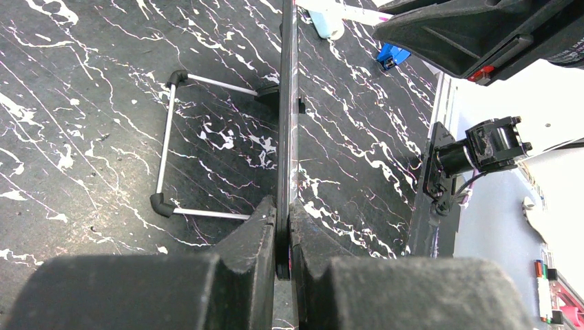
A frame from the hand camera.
Which of the two, the point at 532,236 or the point at 429,249, is further from the camera? The point at 532,236 is farther.
whats closer to the camera the point at 71,138 or the point at 236,254 The point at 236,254, by the look of it.
Find the distance between the point at 532,236 and the point at 305,256. Around 38.8 inches.
distance from the point at 414,244 to the point at 71,138? Just about 18.6 inches.
